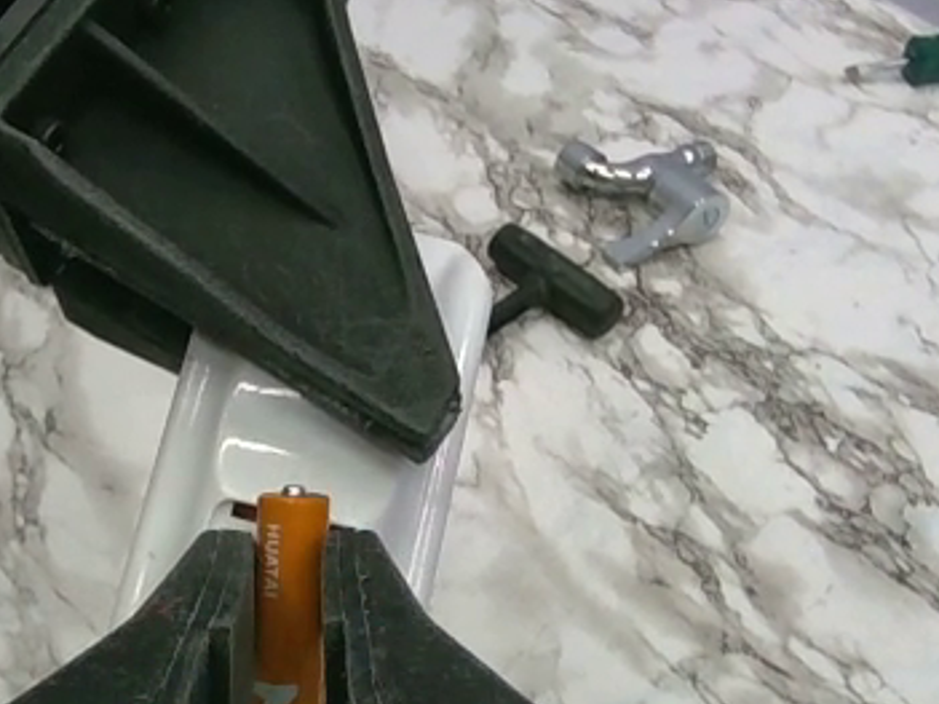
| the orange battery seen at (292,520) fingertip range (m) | 0.006 |
